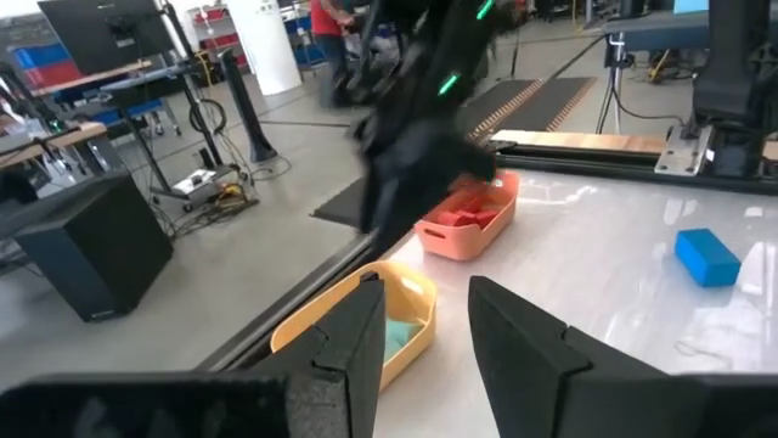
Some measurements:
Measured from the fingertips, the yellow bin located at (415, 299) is 321 mm away.
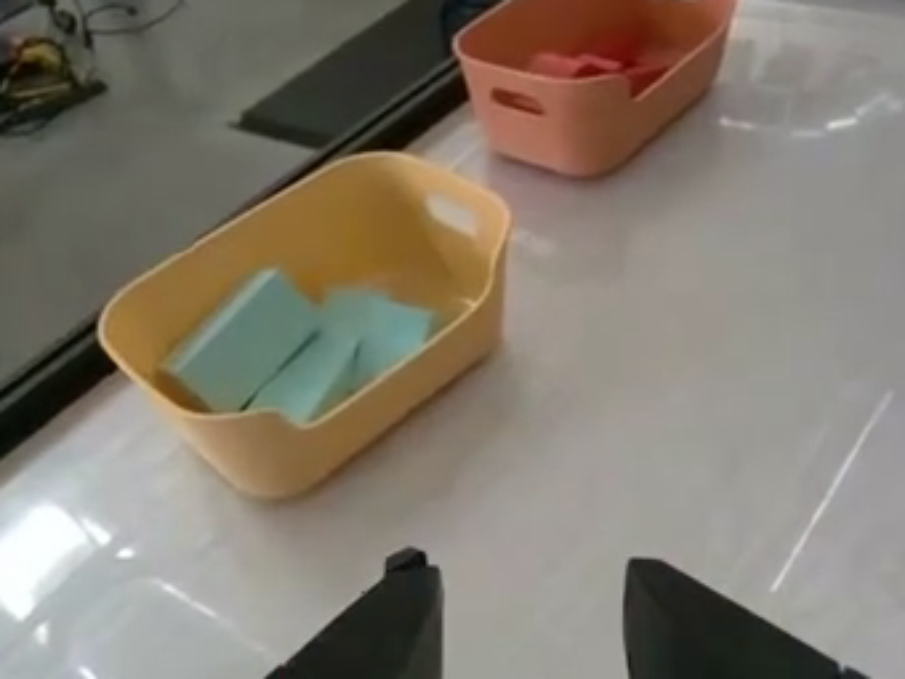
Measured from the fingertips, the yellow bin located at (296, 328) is 272 mm away.
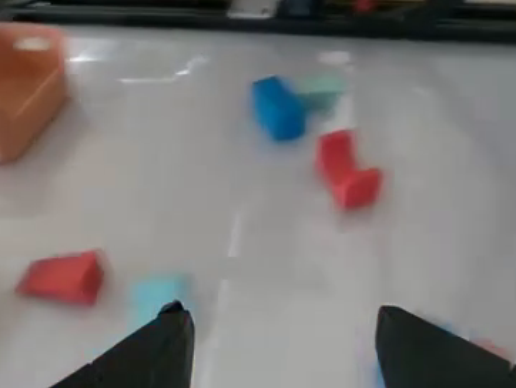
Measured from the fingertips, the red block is 235 mm away.
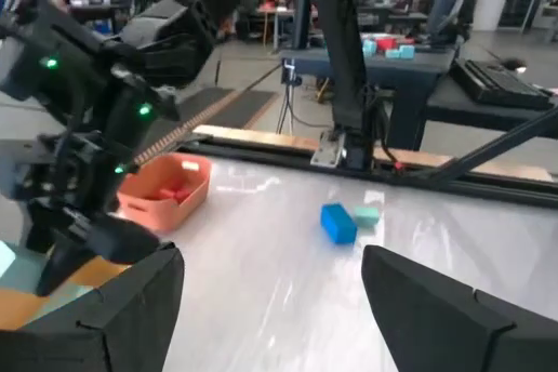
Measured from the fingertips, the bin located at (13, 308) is 360 mm away.
